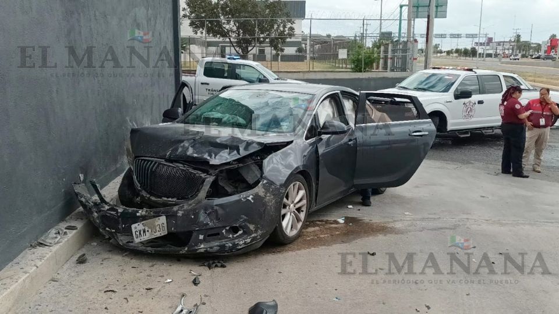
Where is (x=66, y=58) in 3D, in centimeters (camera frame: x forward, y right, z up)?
(530, -221, 102)

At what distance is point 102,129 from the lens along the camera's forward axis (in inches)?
257

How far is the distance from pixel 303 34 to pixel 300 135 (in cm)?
1913

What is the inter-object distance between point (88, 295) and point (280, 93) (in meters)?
3.30

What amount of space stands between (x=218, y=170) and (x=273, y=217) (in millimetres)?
698

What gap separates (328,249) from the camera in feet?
17.5

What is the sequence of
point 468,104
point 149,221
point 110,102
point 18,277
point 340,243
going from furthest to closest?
point 468,104 → point 110,102 → point 340,243 → point 149,221 → point 18,277

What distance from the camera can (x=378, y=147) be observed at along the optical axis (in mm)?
6562

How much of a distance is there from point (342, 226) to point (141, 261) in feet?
8.04

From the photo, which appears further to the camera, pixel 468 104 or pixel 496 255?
pixel 468 104

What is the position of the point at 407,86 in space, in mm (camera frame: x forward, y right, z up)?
(12938, 3243, 1787)

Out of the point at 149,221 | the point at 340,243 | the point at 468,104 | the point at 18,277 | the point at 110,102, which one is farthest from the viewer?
the point at 468,104

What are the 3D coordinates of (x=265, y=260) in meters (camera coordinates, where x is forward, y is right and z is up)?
(5.01, -0.13, -1.01)

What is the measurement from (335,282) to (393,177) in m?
2.61

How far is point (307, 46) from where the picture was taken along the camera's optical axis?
24094 mm

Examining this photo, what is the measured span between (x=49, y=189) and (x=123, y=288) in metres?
1.32

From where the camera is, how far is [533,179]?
946 cm

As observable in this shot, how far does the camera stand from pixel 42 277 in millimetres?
4238

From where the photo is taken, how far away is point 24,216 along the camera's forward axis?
439 cm

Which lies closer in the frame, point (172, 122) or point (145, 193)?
point (145, 193)

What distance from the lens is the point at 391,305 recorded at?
13.7ft

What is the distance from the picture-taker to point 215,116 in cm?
607
